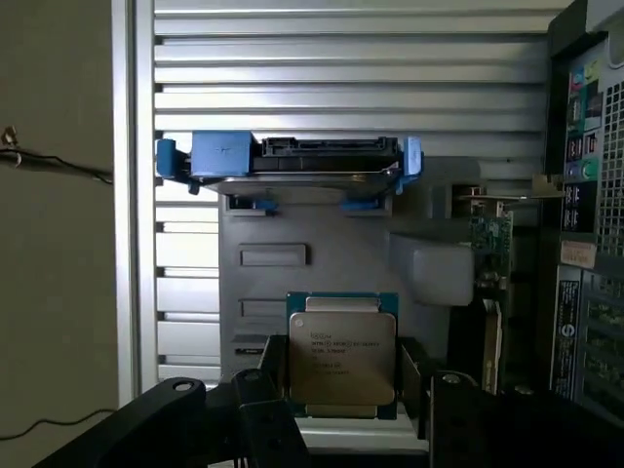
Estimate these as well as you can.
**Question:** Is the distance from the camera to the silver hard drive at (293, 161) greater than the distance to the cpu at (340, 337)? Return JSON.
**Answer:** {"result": true}

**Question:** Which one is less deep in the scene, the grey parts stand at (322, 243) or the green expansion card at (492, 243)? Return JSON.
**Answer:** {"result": "green expansion card"}

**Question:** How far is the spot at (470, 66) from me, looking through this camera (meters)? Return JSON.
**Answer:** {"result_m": 0.312}

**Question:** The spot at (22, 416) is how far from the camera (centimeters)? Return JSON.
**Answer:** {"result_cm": 123.4}

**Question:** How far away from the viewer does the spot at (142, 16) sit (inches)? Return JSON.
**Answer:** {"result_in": 12.6}

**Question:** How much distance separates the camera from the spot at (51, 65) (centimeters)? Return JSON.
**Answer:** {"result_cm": 117.6}

